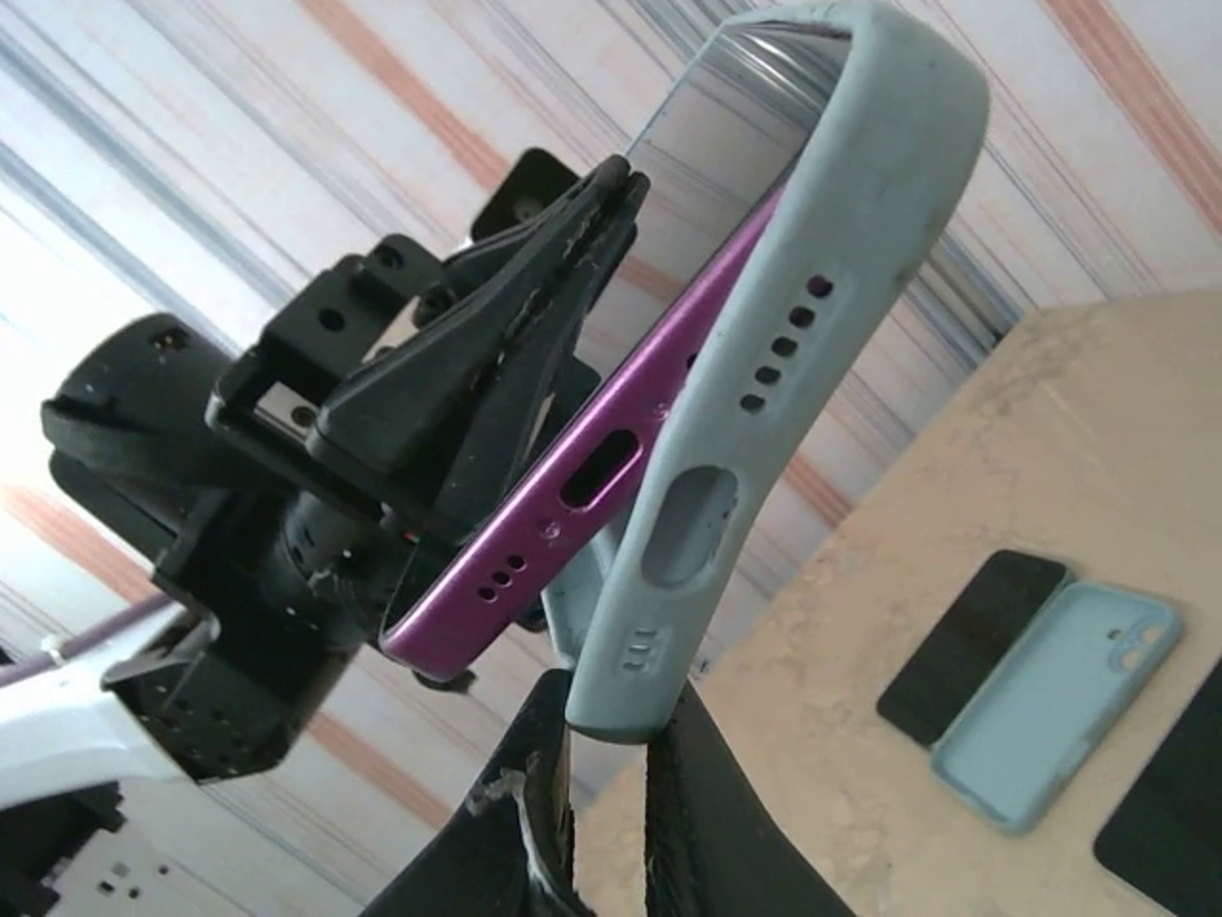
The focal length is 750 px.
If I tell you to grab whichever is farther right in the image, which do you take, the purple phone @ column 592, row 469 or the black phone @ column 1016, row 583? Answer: The black phone.
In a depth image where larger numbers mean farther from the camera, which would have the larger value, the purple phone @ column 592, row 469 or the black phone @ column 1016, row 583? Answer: The black phone.
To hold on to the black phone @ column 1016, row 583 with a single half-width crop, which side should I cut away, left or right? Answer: Left.
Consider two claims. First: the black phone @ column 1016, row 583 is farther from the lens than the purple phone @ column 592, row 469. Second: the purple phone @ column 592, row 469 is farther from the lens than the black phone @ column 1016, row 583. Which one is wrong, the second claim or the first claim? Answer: The second claim.
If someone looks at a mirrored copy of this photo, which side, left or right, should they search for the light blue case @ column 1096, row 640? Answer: Left.
